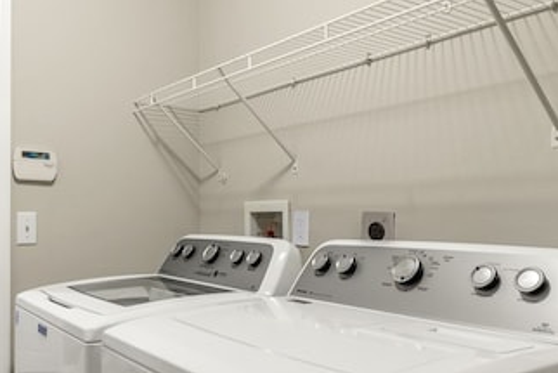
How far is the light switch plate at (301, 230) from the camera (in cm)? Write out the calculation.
Edge pixels: (301, 209), (300, 247)
Actual span: about 12.8 cm
Apparent span = sqrt((301 - 300)^2 + (247 - 209)^2) = 38 px
Focal length: about 560 px
Distance from the camera = focal length * actual span / apparent span = 560 * 12.8 / 38 = 188.6 cm
